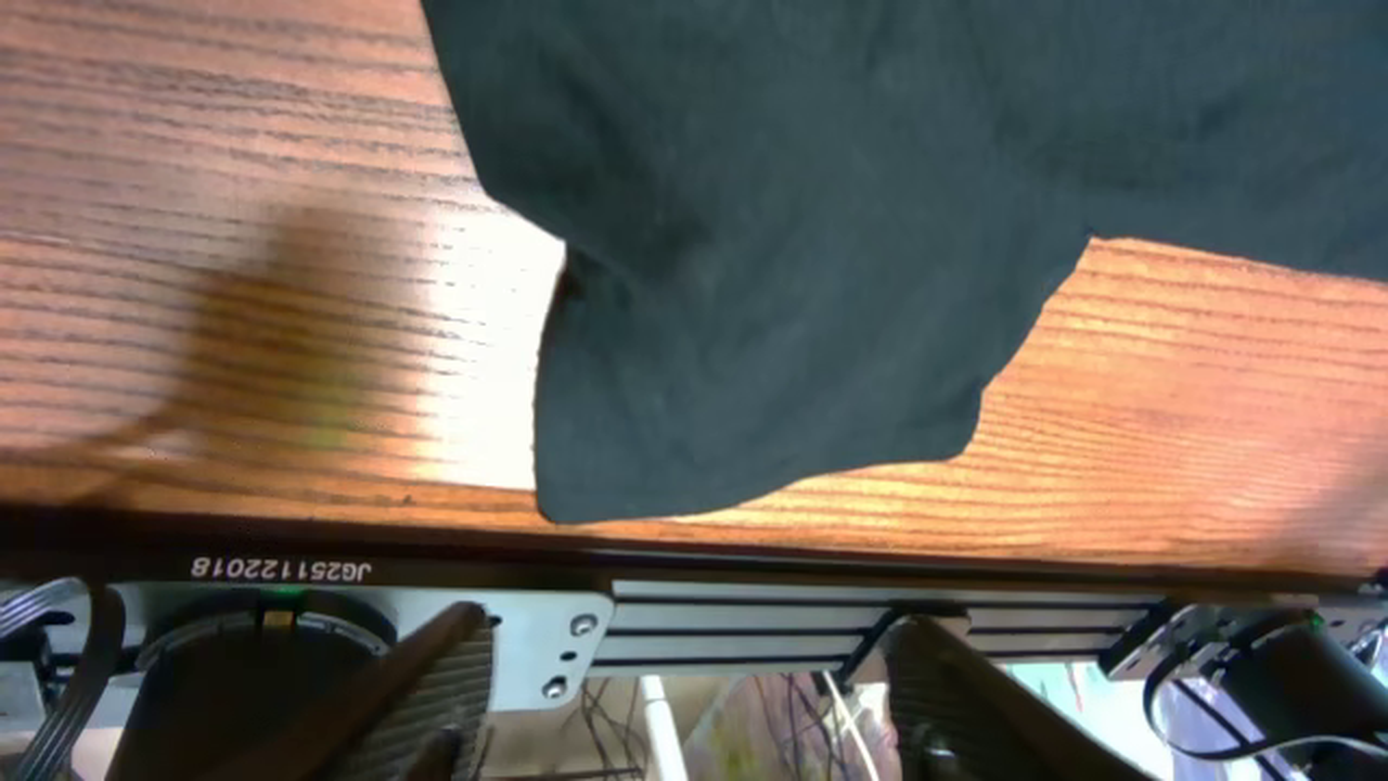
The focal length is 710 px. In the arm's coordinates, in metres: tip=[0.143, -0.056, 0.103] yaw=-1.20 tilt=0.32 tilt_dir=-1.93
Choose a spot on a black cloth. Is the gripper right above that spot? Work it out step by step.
Black cloth: at (827, 174)
Spot straight below the gripper: (590, 256)
Error right in the image ≈ 0.064 m
Error up in the image ≈ 0.016 m
Image right, in the arm's axes = (cos(yaw), sin(yaw)) = (cos(-1.20), sin(-1.20)) = (0.362, -0.932)
Image up, in the arm's axes = (-sin(yaw), cos(yaw)) = (0.932, 0.362)
Move = error right * image right + error up * image up = 0.064 * (0.362, -0.932) + 0.016 * (0.932, 0.362) = (0.038, -0.054) m
Target = tip + move = (0.143, -0.056) + (0.038, -0.054) = (0.181, -0.110) m
Distance to move = sqrt(0.038^2 + (-0.054)^2) = 0.066 m
Lined up (within 0.02 m)? 0.066 >= 0.02, so no
